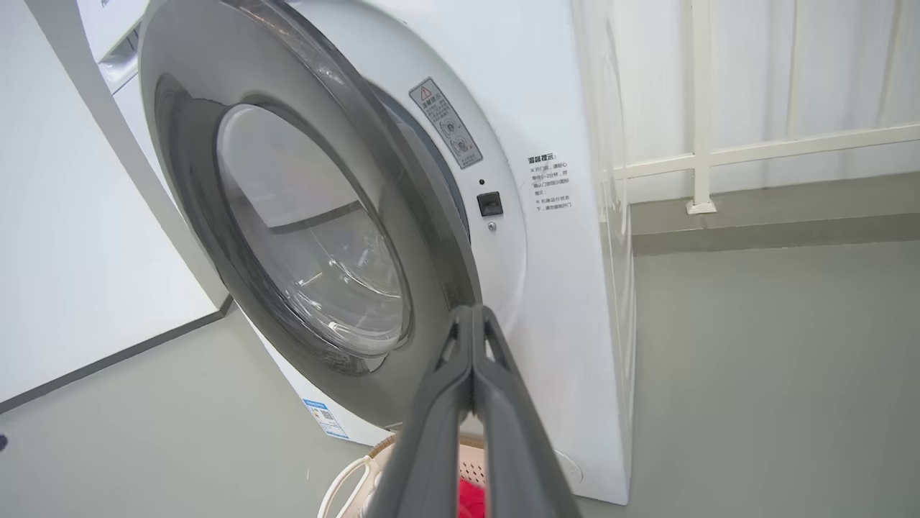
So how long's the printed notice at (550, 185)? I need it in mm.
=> 48
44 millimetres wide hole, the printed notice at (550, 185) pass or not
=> Yes.
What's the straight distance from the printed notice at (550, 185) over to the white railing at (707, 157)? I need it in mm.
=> 1049
